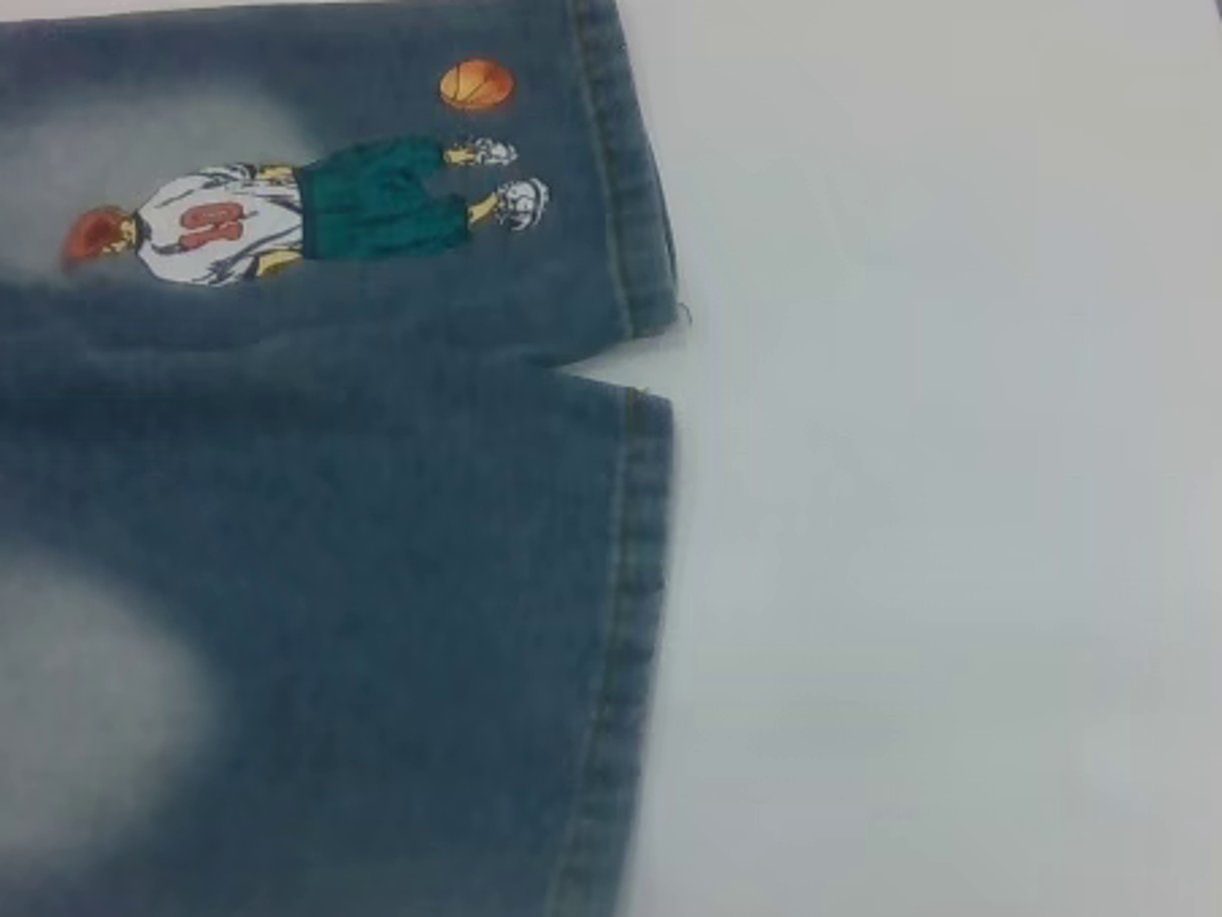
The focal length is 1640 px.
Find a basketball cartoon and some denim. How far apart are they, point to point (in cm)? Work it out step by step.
Basketball cartoon: pixel (479, 82), depth ≈ 62.1 cm
Denim: pixel (244, 547), depth ≈ 50.3 cm
Offset across the image ≈ 18.9 cm
Depth offset = 62.1 - 50.3 = 11.8 cm
Total distance = √(offset across the image² + depth offset²) = √(18.9² + 11.8²) = 22.3 cm
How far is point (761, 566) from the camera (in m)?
0.49
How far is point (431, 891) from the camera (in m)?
0.44
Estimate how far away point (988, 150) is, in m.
0.58
